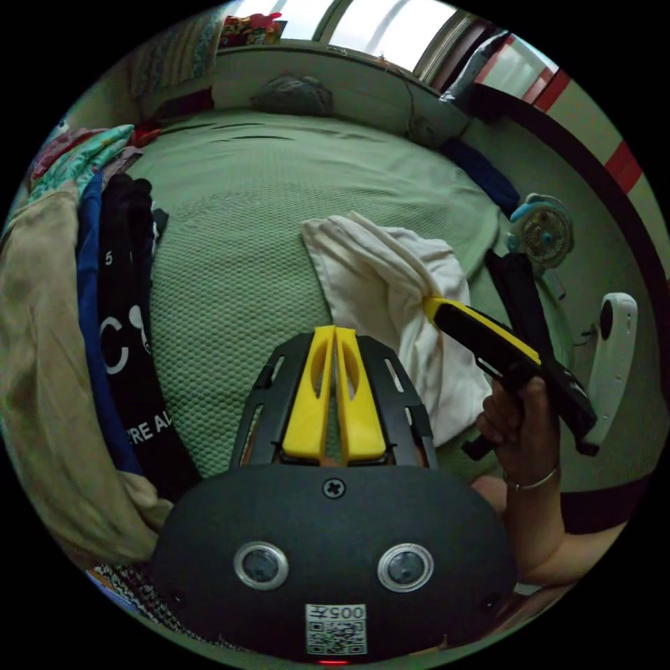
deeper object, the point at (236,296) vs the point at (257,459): point at (236,296)
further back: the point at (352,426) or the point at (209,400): point at (209,400)
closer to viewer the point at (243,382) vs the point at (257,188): point at (243,382)
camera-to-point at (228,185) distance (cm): 24.3
